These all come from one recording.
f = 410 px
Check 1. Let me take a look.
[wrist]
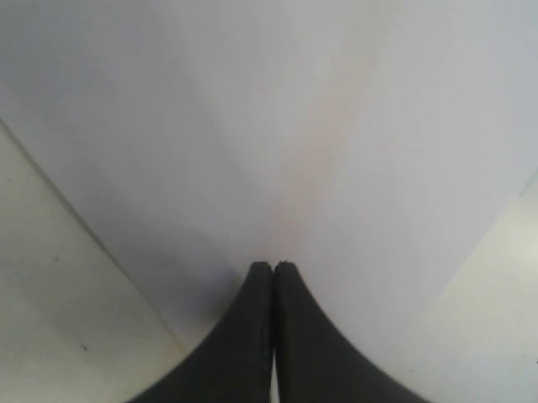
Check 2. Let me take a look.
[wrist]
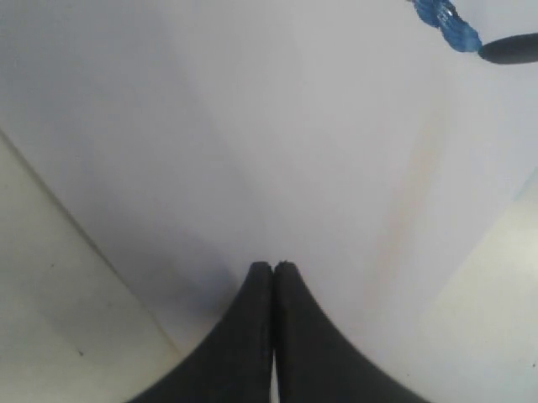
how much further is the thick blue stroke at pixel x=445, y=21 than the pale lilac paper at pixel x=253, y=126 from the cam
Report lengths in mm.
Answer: 47 millimetres
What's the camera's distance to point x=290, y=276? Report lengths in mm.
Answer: 106 millimetres
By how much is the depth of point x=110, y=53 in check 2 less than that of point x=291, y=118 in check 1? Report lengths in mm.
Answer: 28 millimetres
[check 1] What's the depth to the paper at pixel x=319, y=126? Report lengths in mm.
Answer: 137 millimetres
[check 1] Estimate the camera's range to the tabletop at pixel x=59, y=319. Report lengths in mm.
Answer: 98 millimetres
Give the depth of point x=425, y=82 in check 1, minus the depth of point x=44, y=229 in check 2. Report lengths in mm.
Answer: 69 millimetres
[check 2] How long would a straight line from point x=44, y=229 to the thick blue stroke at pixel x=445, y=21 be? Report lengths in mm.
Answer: 165 millimetres
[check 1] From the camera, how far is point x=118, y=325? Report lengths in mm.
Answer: 106 millimetres
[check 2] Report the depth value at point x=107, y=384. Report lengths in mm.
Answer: 107 millimetres
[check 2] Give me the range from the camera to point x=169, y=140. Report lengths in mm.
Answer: 111 millimetres
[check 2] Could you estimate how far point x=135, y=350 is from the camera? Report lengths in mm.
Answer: 110 millimetres
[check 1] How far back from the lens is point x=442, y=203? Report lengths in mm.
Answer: 179 millimetres
